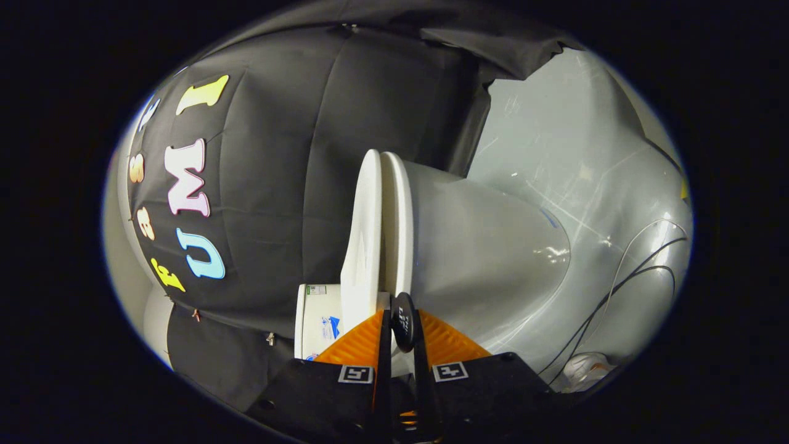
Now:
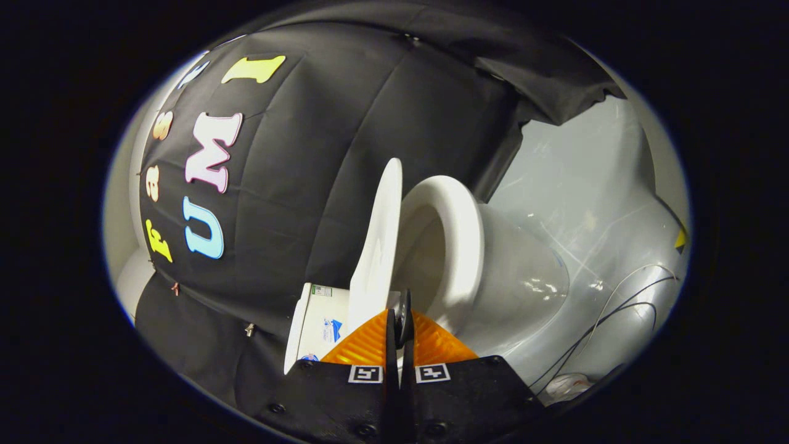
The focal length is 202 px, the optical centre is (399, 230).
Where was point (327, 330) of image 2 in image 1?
[325, 328]
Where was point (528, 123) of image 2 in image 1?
[493, 83]
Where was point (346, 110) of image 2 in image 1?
[298, 109]
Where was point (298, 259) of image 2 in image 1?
[292, 263]
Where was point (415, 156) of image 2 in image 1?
[381, 137]
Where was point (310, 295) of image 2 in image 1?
[306, 295]
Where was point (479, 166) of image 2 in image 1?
[452, 135]
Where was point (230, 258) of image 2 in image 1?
[232, 275]
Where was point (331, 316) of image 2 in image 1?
[328, 314]
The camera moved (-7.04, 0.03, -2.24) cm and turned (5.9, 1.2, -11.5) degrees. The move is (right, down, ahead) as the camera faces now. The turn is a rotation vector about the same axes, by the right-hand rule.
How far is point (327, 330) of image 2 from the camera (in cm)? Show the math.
Match in image 1: (325, 328)
Lens distortion: too large to triangulate
Estimated depth ~ 41.1 cm
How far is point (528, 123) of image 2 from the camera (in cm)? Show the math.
Match in image 1: (493, 83)
Lens distortion: too large to triangulate
Estimated depth ~ 60.5 cm
